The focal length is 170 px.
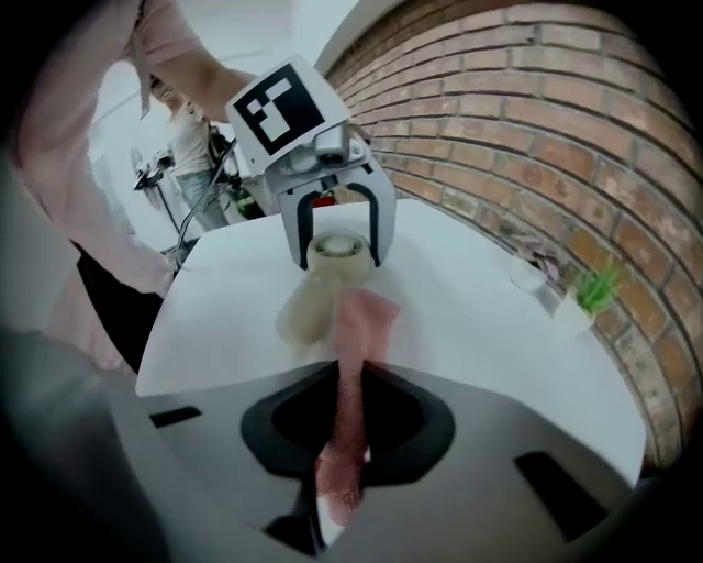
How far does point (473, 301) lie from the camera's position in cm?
17.5

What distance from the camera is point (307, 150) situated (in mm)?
115

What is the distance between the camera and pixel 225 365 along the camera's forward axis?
0.115 metres

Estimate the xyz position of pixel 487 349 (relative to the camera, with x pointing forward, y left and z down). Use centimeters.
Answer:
(12.9, -13.1, 7.0)

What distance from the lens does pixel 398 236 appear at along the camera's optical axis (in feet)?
0.944

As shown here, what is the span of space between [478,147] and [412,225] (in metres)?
0.237

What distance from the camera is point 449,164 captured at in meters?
0.331

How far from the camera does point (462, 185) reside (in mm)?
321

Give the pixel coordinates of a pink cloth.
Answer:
(361, 320)

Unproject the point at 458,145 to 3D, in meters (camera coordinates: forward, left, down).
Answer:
(0.288, -0.247, -0.310)

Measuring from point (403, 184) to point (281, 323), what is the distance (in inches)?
22.23

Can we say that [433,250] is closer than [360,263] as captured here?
No

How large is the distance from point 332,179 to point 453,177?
0.364 metres

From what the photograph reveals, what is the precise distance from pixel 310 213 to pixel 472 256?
0.267 meters

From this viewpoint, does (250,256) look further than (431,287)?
Yes

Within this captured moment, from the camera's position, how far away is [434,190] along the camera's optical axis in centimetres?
40.5

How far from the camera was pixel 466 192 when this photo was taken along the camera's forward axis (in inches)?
12.62

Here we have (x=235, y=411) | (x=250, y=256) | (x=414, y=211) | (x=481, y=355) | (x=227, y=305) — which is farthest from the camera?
(x=414, y=211)
